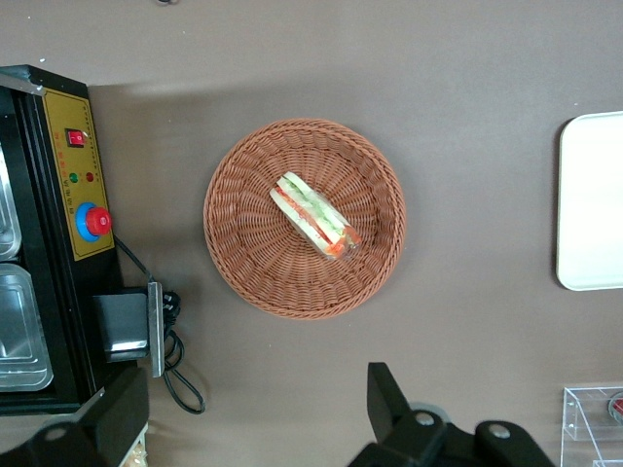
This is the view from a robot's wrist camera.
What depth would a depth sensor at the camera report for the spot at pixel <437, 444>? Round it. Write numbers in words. ten centimetres
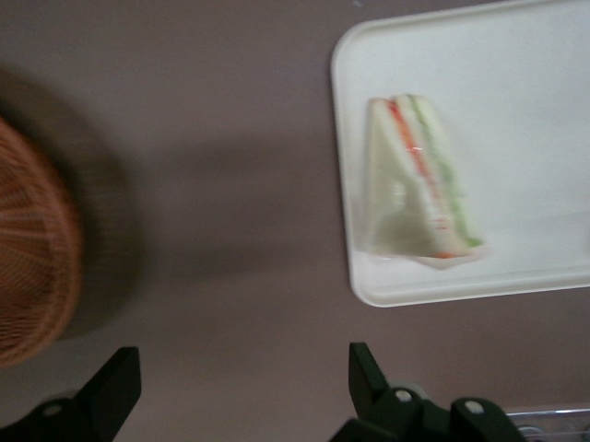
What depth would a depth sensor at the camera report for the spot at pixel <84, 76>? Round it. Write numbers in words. thirty-two centimetres
